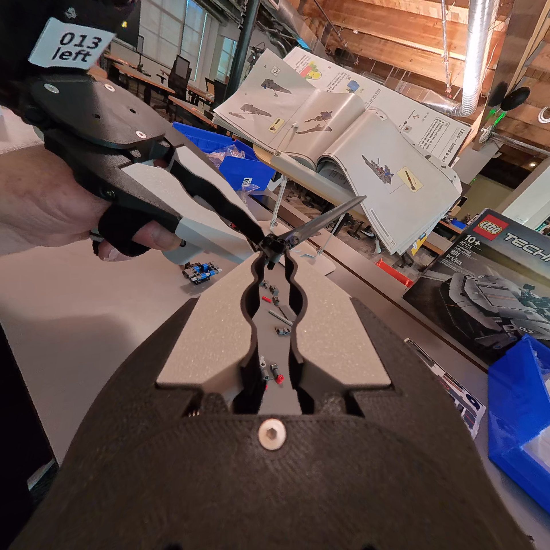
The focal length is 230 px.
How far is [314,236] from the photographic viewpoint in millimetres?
707

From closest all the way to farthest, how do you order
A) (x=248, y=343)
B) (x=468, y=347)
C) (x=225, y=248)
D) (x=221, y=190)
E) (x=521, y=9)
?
(x=248, y=343)
(x=225, y=248)
(x=221, y=190)
(x=468, y=347)
(x=521, y=9)

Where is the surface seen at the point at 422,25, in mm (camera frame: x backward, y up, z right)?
(-4286, 4631, 2742)

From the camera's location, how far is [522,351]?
41.3cm

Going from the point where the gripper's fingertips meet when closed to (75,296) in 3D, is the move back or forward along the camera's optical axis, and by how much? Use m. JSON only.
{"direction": "forward", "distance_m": 0.096}

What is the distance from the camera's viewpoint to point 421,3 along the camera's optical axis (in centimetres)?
347.4

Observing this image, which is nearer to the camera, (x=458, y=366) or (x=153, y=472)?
(x=153, y=472)

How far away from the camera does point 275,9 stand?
444.4 cm

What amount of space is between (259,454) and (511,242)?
631 millimetres

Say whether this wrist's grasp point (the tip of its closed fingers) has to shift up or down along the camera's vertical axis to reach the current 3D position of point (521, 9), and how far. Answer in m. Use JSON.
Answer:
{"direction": "up", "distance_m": 2.528}

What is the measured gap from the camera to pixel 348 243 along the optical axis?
3423 millimetres

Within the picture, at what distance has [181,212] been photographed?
0.138 meters

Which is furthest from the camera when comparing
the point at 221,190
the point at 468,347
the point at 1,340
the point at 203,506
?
the point at 468,347

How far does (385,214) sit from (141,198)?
0.393m

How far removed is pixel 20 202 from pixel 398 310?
0.611m

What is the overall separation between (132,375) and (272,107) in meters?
0.572

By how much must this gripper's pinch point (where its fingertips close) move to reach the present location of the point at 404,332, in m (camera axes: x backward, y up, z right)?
(-0.321, -0.132, 0.265)

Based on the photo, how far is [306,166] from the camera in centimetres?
44.1

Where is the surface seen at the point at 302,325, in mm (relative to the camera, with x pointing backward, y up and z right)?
(-81, -18, 10)

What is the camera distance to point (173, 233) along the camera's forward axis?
0.474 feet

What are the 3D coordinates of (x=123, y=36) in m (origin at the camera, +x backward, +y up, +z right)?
(-4.223, 4.370, -2.781)

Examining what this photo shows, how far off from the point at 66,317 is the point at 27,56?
206 mm

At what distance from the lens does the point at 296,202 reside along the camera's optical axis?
13.073 feet

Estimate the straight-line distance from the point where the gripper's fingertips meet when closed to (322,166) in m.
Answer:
0.342

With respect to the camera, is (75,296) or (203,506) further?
(75,296)

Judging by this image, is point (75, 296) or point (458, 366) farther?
point (458, 366)
